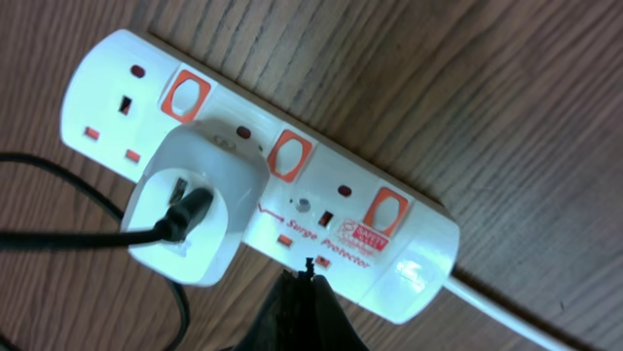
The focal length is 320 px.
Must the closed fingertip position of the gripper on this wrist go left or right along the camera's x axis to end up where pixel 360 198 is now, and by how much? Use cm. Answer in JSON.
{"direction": "right", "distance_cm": 2.5}

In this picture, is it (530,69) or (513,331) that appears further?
(513,331)

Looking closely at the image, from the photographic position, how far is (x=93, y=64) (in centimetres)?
14.0

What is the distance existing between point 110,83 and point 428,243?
6.56 inches

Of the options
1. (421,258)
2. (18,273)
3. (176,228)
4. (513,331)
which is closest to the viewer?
(176,228)

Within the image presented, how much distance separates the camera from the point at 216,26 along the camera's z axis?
0.153 metres

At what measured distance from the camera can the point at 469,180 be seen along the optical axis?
6.53 inches

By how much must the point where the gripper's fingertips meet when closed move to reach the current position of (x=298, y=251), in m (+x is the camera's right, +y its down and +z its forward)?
(-0.005, 0.005, 0.069)

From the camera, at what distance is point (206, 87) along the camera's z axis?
0.143 m

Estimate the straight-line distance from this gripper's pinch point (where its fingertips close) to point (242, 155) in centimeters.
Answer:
5.7

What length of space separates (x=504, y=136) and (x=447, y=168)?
0.031m

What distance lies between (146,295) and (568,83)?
0.273 meters

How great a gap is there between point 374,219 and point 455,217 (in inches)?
2.11

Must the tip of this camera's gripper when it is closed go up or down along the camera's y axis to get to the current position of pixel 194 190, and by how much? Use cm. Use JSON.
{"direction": "up", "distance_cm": 2.9}

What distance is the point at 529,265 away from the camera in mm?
179

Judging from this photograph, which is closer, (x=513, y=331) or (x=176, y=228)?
(x=176, y=228)

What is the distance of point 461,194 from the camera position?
0.169m

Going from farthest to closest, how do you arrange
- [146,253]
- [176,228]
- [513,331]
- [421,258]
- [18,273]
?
[18,273]
[513,331]
[421,258]
[146,253]
[176,228]

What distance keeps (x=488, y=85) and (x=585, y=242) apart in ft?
0.345

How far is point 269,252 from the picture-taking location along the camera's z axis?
16.5 cm

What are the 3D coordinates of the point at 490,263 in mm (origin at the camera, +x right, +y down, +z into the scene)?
(105, 52, 181)

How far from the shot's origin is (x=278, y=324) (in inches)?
2.47

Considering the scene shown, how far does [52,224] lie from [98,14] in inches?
5.38

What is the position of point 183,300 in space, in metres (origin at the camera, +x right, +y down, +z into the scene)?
(-0.084, 0.085, 0.211)

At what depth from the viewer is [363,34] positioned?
0.484 feet

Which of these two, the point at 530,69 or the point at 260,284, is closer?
the point at 530,69

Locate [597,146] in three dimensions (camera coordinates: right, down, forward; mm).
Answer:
(142, -13, 154)
